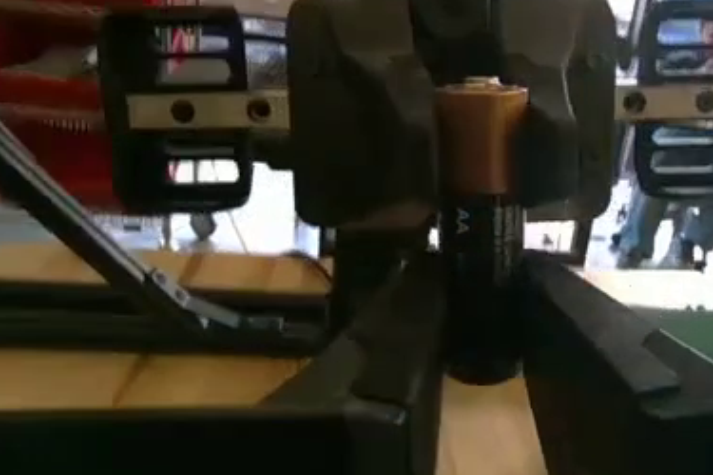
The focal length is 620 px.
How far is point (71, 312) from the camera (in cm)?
48.7
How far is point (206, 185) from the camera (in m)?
0.179
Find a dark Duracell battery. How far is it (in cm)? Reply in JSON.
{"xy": [481, 105], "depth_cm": 9.0}
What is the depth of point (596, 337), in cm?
7.2
